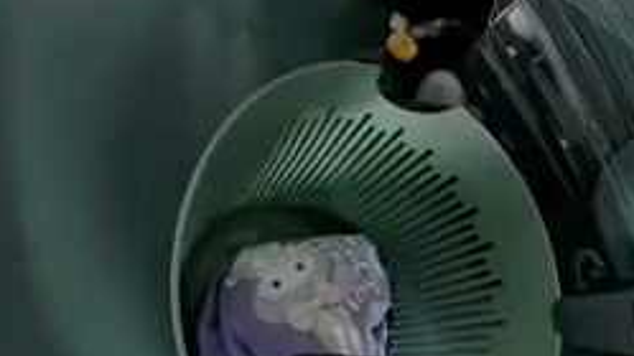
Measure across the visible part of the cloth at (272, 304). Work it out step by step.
Physical size ≈ 22.2 cm
Edges: (201, 311), (389, 293)
Apparent size = √((389 − 201)² + (311 − 293)²) = 189 px
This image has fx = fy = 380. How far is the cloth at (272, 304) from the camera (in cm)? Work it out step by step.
Depth = focal length × physical size ÷ apparent size = 380 × 22.2 ÷ 189 = 44.6 cm
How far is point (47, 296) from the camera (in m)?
0.393
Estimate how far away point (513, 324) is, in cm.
33.3
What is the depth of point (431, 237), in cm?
45.1
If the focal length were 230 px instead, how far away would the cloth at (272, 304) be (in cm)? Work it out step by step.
Depth = focal length × physical size ÷ apparent size = 230 × 22.2 ÷ 189 = 27.0 cm
